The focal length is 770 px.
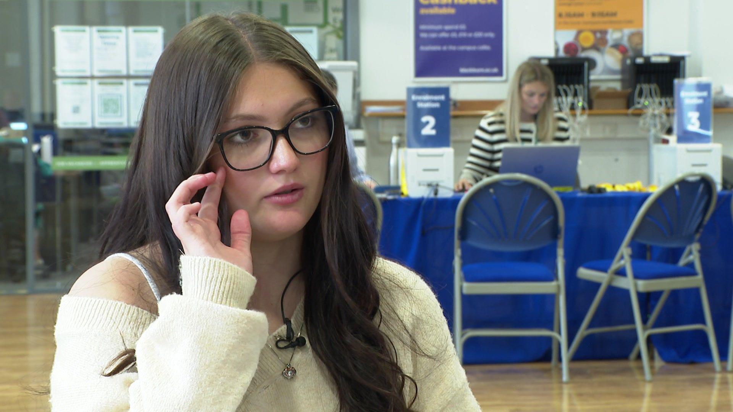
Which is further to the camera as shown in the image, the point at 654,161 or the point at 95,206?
the point at 95,206

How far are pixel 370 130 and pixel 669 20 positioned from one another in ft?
7.82

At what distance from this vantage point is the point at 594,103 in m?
5.48

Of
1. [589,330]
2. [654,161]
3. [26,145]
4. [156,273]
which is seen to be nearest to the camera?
[156,273]

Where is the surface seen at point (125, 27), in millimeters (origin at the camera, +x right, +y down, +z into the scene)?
(-1655, -1225, 5305)

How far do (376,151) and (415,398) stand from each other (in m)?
4.66

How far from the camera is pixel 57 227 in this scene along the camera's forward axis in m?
5.31

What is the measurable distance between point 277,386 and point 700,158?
328cm

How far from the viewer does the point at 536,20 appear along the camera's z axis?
18.7ft

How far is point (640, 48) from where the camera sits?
18.8ft

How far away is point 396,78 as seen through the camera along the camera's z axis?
569 centimetres

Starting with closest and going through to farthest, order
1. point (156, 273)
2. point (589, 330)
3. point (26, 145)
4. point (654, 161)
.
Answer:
point (156, 273) < point (589, 330) < point (654, 161) < point (26, 145)

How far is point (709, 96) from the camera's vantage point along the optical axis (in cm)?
383

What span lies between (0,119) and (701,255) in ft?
14.5

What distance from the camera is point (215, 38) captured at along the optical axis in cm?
91

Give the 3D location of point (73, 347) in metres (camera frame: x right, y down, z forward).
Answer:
(-0.32, 0.15, 0.83)

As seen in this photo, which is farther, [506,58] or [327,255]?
[506,58]

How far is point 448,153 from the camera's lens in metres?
3.43

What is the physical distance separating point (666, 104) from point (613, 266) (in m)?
2.66

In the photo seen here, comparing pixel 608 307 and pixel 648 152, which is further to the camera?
pixel 648 152

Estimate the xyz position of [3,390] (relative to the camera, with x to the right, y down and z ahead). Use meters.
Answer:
(-1.44, 0.73, 3.06)

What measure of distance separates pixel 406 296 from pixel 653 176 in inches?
142

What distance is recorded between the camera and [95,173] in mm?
5297
